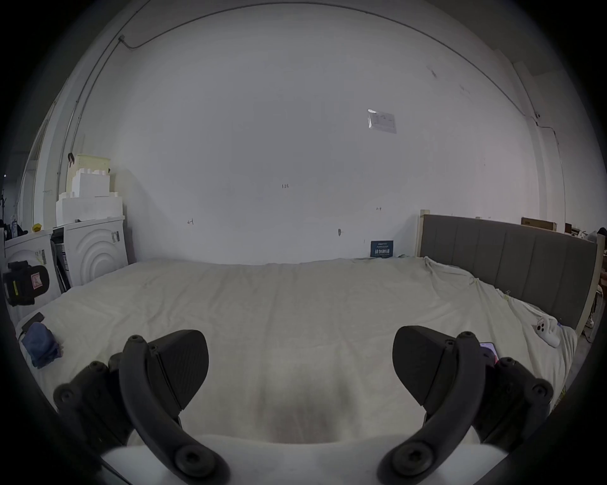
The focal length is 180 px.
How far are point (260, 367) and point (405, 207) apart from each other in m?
1.250

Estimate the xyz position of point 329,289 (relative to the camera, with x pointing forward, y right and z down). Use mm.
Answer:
(674, 99, 180)

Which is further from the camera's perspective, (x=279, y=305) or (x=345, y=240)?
(x=345, y=240)

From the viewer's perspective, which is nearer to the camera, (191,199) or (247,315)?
(247,315)

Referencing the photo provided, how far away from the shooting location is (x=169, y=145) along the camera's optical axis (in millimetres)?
921

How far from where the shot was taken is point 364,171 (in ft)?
3.488

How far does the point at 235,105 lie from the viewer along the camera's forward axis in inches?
36.02

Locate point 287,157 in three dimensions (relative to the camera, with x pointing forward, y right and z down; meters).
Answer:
(1.015, -0.097, -0.522)

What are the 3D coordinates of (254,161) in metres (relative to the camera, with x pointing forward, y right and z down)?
(1.004, -0.305, -0.498)

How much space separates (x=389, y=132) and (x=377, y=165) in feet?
0.963

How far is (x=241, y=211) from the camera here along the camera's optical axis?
105.3cm

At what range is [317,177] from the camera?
105.1 centimetres

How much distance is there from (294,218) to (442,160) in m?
1.293

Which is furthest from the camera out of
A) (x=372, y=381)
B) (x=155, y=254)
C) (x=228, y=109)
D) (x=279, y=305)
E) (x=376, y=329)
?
(x=155, y=254)

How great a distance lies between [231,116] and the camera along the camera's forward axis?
929 millimetres

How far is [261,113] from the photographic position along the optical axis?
945 millimetres

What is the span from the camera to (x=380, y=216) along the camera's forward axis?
1122mm

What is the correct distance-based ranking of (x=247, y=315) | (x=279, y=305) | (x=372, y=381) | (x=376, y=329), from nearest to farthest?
(x=372, y=381) → (x=376, y=329) → (x=247, y=315) → (x=279, y=305)

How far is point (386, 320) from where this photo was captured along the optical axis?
45.3cm

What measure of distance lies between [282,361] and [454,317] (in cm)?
51.4

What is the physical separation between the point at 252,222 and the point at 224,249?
25.8cm

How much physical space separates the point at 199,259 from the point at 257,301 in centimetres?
74.0

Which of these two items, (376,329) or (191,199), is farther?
(191,199)
